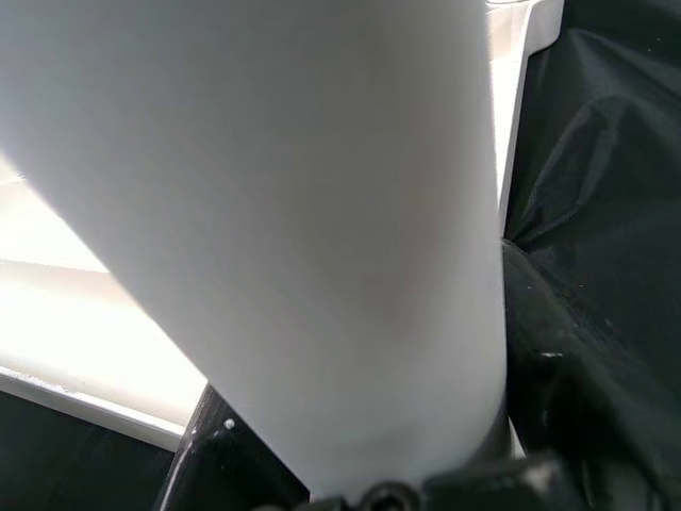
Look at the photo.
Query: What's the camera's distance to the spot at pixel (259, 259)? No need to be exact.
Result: 6 centimeters.
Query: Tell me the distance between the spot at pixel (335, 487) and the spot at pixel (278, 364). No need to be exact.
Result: 2 centimeters.
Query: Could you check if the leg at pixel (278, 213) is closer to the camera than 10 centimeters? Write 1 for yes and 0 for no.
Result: 1
